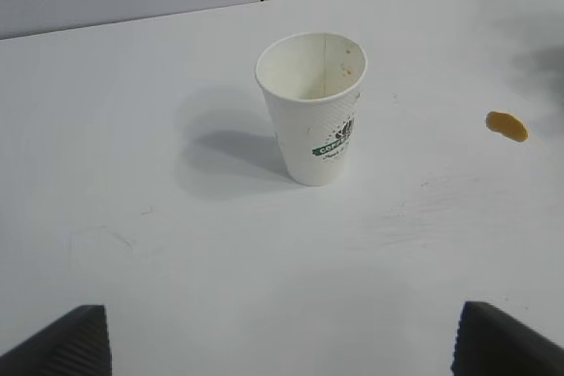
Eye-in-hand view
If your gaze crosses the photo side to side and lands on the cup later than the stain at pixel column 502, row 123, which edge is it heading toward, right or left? left
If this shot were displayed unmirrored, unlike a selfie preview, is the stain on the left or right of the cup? right
